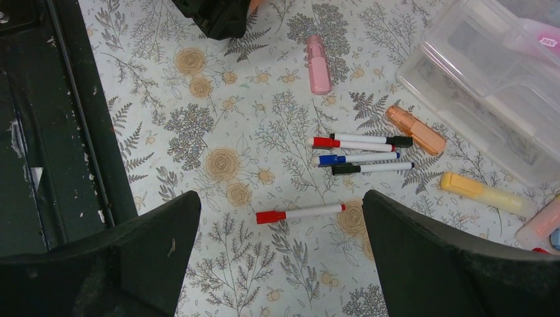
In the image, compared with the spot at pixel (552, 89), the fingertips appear lower.
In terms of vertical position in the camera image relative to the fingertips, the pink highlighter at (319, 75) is further up.
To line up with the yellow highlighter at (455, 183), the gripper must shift right.
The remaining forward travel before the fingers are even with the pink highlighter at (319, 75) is 0.241 m.
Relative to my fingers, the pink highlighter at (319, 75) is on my right.
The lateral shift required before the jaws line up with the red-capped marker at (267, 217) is 0.017 m left.
